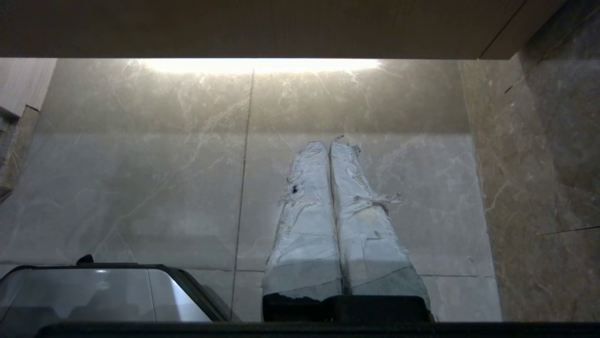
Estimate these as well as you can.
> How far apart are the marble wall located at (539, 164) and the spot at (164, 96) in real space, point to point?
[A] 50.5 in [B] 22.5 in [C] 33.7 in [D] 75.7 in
[C]
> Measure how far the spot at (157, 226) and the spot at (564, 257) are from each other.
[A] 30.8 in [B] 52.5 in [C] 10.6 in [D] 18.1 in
[A]
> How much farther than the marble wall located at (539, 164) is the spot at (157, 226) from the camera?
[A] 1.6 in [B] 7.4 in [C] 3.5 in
[B]
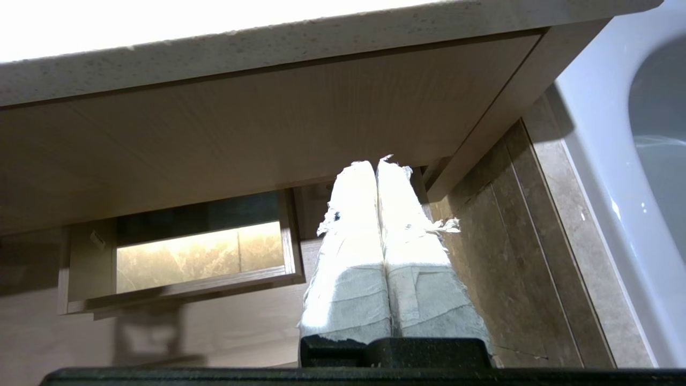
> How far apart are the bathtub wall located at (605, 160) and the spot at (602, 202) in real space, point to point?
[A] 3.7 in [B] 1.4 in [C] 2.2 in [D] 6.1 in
[C]
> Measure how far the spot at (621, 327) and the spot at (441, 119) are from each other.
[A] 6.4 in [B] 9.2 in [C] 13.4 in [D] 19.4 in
[C]
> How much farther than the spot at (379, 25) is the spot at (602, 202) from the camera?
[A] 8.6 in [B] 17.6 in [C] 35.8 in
[A]
